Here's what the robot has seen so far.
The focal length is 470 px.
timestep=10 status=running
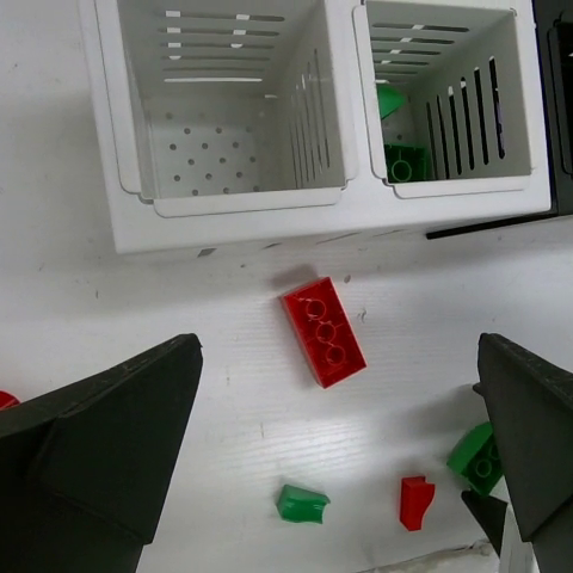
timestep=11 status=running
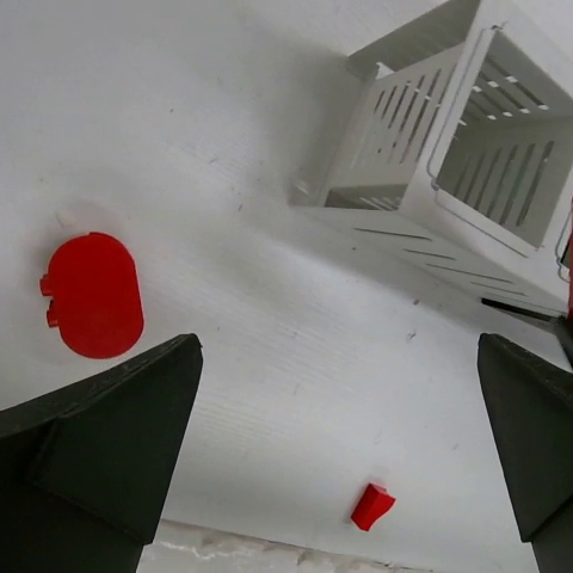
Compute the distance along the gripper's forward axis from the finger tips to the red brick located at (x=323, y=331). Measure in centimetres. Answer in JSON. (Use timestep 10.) {"answer_cm": 8.8}
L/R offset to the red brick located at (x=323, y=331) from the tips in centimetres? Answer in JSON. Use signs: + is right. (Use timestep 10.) {"right_cm": -1.3}
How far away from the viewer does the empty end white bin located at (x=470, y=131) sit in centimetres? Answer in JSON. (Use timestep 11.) {"answer_cm": 30.9}
